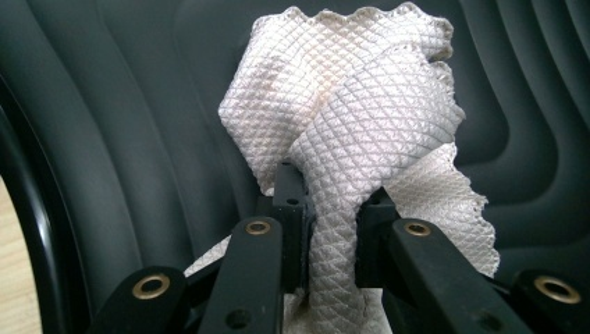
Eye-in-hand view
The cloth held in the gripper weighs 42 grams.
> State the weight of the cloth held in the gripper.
The cloth weighs 42 grams.
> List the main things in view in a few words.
Pale textured cloth, black gripper, black ridged surface
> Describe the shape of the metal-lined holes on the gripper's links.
The metal-lined holes are round.
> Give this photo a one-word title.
Grasp
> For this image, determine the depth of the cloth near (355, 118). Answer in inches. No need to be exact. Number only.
3
